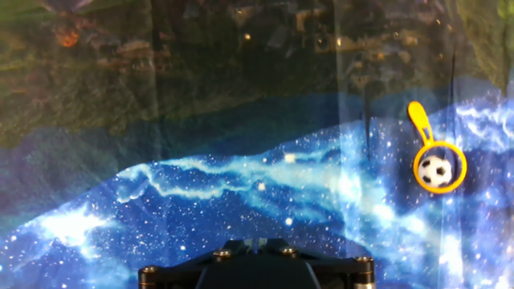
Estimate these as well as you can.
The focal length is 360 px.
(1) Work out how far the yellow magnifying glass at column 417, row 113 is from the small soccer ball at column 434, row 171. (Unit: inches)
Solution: 2.8 inches
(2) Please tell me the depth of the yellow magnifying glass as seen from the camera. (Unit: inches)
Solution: 16.9 inches
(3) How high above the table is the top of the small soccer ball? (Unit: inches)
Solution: 1.0 inches
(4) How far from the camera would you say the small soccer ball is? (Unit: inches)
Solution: 16.2 inches
